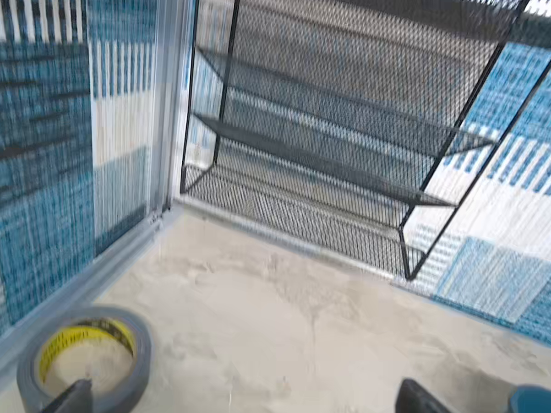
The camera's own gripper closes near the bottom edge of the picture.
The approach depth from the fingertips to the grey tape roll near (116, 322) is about 0.17 m.
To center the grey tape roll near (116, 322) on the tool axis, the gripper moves 0.13 m left and 0.14 m down.
